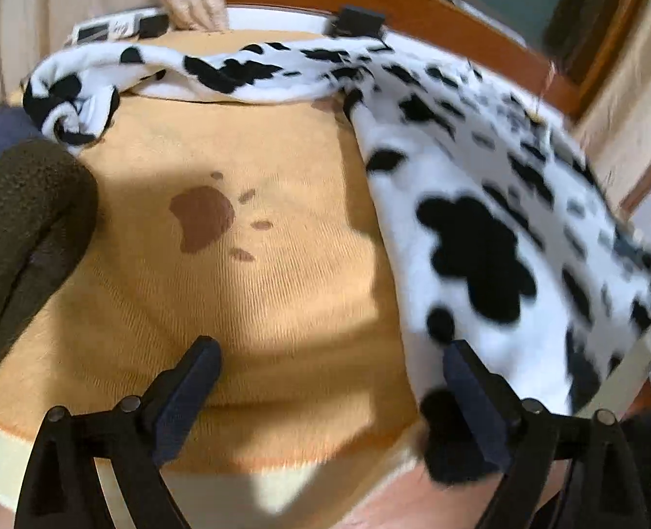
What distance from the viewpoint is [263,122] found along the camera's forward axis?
220 millimetres

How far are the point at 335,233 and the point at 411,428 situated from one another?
10.6 cm

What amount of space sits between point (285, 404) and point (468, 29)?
76.7 cm

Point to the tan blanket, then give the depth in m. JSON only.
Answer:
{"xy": [221, 279], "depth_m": 0.132}

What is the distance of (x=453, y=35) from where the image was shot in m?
0.485

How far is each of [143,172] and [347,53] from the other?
14.32 inches

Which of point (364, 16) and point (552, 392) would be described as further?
point (364, 16)

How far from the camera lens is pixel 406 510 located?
0.292 ft

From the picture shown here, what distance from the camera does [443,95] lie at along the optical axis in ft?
1.162

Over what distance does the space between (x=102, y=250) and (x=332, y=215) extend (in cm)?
13.0

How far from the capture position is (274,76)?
0.258 metres

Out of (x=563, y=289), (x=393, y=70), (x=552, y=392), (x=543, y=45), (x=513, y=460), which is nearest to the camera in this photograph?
(x=513, y=460)

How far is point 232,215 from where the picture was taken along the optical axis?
0.155m

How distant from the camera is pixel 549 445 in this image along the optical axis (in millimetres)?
47

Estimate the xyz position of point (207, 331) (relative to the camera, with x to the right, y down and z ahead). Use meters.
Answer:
(-0.049, 0.028, 0.116)

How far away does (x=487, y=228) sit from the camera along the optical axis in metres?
0.137

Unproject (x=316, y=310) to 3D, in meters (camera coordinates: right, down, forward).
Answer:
(-0.004, 0.021, 0.134)

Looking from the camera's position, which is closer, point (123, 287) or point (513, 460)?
point (513, 460)

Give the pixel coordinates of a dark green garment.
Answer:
(7,230)
